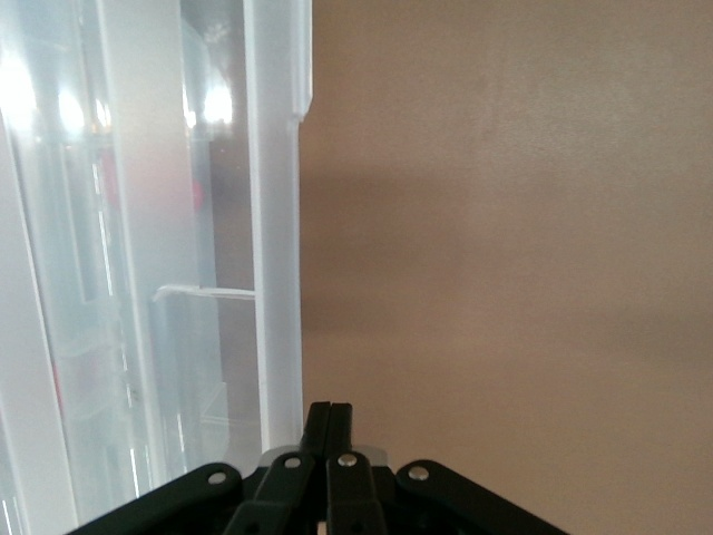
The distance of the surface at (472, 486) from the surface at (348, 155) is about 23.0 cm.
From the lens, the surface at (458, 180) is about 28.4 cm away.
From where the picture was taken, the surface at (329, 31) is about 27.2 cm away.
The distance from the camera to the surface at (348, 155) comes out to 29.1 cm.
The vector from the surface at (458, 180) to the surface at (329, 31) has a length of 12.6 cm.
